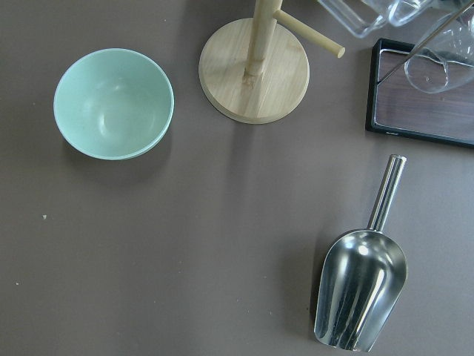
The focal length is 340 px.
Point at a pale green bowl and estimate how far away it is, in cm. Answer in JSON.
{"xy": [113, 103], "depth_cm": 43.8}
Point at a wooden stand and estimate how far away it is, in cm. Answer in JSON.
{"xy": [254, 70], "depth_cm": 44.3}
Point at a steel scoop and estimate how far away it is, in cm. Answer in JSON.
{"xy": [363, 285], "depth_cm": 41.2}
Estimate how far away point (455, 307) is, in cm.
42.8
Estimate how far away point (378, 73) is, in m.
0.473
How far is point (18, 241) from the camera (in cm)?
41.0
